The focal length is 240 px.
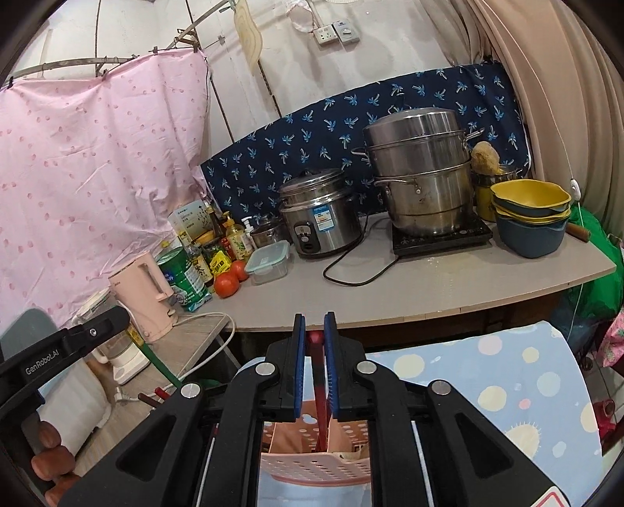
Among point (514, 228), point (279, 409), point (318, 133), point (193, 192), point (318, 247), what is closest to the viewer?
point (279, 409)

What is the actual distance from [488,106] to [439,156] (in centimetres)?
46.4

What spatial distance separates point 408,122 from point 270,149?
65.4 cm

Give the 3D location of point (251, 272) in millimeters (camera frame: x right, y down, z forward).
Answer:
(-195, 32, 743)

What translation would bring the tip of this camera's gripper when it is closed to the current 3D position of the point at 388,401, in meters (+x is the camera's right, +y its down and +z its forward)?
(0.020, 0.004, -0.070)

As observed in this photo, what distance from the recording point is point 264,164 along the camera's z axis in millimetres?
989

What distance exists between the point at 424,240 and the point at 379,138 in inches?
11.17

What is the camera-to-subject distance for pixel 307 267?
0.774m

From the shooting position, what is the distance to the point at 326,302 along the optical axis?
1.872 feet

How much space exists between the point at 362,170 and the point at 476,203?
457 mm

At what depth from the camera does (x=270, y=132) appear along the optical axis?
900 millimetres

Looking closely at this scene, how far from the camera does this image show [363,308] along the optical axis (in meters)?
0.506

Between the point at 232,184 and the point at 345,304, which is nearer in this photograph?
the point at 345,304

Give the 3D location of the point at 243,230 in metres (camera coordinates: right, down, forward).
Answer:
(-0.302, -0.137, 1.006)

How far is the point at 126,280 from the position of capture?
537mm

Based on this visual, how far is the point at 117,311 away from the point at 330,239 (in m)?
0.654

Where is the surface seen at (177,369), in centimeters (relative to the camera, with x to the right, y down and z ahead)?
(-31.1, 24.6, 44.9)

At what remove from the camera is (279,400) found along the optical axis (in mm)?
66

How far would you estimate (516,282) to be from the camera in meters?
0.373

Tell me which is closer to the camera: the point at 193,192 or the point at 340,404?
the point at 340,404

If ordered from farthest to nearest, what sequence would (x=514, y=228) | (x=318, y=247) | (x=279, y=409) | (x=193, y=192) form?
(x=193, y=192) > (x=318, y=247) > (x=514, y=228) > (x=279, y=409)

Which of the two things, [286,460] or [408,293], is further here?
[408,293]

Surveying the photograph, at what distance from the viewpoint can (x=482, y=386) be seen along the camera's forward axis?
263mm

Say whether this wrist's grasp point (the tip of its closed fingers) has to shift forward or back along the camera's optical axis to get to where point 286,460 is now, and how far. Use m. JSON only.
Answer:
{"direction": "forward", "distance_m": 0.047}

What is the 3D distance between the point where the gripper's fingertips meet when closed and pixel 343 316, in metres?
0.385

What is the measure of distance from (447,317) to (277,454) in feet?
1.339

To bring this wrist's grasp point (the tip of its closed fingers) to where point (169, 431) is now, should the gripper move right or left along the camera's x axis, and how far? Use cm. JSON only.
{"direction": "left", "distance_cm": 4.3}
